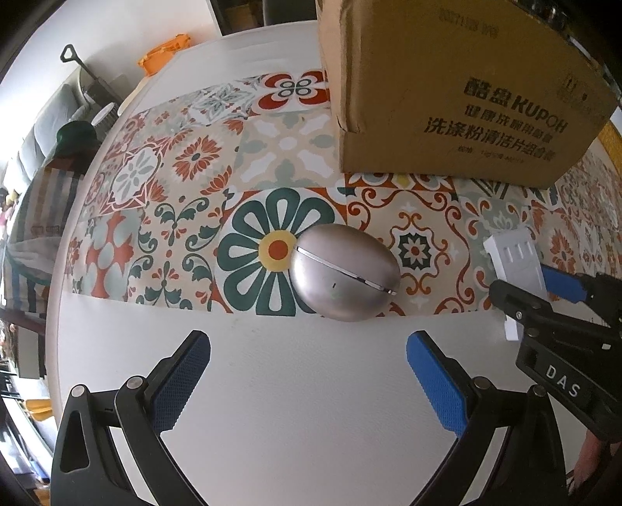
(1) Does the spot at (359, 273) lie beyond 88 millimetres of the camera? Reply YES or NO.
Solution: YES
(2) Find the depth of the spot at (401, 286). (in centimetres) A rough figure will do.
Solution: 14
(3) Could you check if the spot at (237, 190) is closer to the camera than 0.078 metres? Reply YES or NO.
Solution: NO
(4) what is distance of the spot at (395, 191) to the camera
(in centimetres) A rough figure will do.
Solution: 16
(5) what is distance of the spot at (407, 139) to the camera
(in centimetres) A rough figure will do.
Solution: 13
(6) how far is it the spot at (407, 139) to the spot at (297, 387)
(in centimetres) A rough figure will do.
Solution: 17
